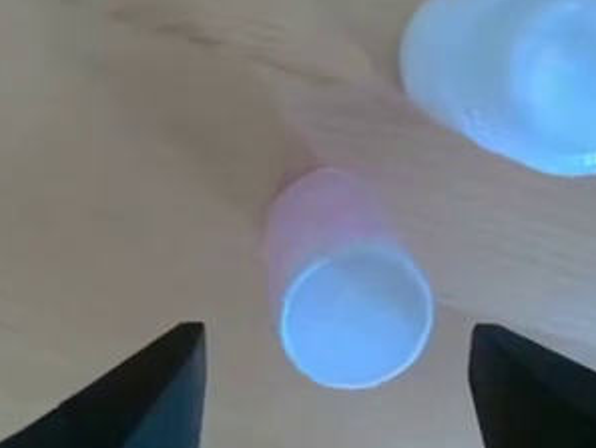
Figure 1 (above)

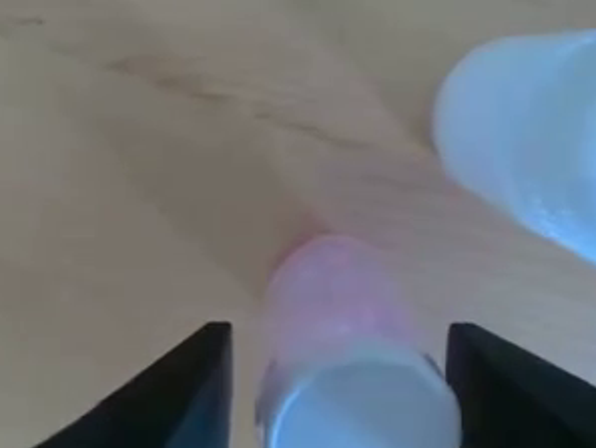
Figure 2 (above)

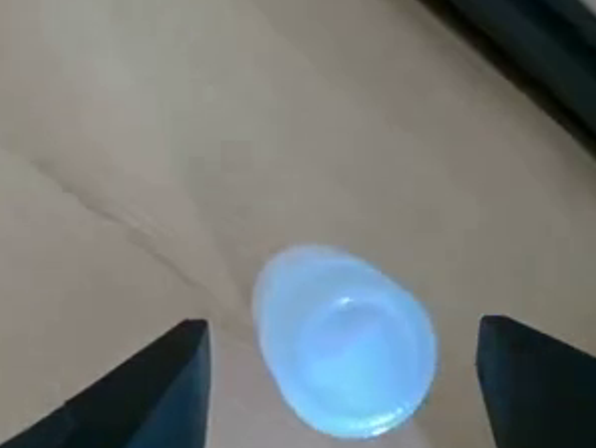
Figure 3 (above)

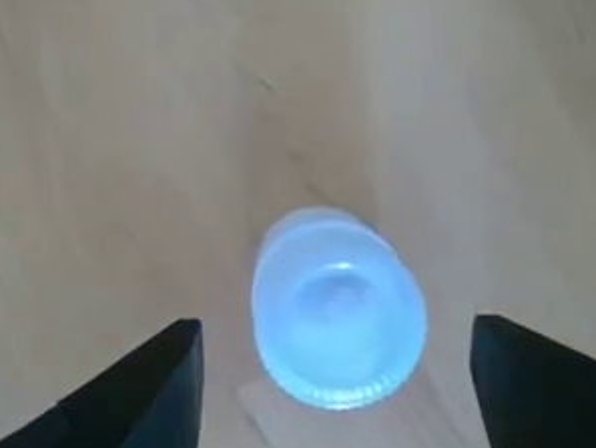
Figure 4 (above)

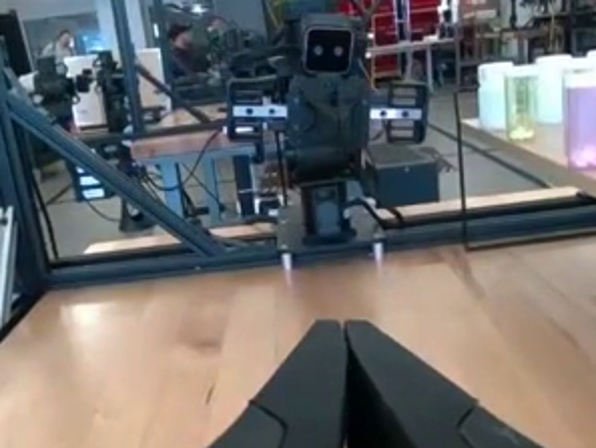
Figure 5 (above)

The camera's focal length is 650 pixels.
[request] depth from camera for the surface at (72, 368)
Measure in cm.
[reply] 57.7 centimetres or so.
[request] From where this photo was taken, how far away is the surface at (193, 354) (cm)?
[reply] The surface at (193, 354) sits about 57.5 centimetres away.
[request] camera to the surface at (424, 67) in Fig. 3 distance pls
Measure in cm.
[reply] 18.6 centimetres from the camera.
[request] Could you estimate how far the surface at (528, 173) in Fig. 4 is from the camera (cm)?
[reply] I'd say 18.0 centimetres.
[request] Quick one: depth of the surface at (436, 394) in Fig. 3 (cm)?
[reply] Somewhere near 19.3 centimetres.
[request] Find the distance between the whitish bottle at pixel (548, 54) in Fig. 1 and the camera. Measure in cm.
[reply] Approximately 10.2 centimetres.
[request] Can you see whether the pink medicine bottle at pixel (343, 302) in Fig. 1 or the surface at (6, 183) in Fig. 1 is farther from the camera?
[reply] I think the surface at (6, 183) in Fig. 1.
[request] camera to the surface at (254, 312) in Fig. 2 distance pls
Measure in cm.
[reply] Close to 14.9 centimetres.
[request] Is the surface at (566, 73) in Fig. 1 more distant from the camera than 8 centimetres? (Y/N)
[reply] Y.
